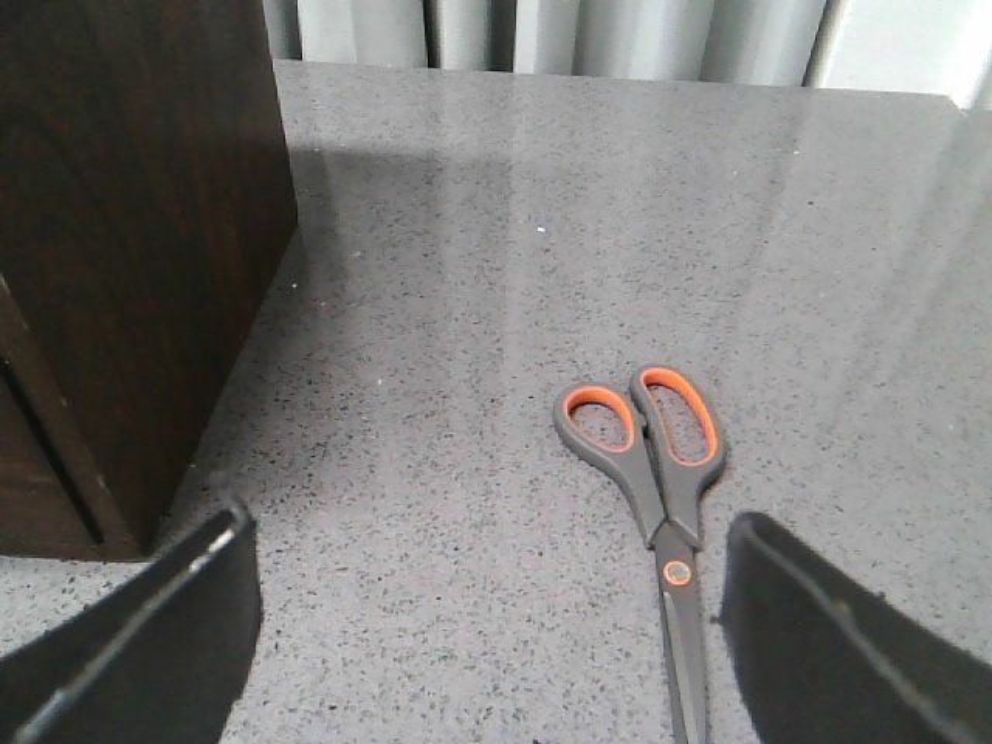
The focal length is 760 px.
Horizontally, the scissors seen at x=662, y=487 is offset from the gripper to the right.
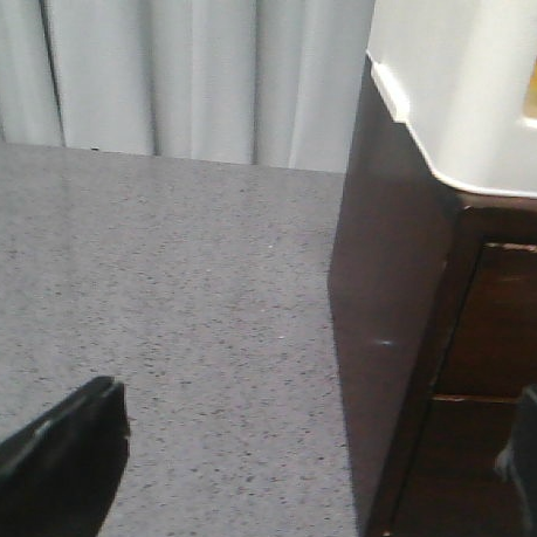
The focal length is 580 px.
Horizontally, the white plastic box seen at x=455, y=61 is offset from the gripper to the right.
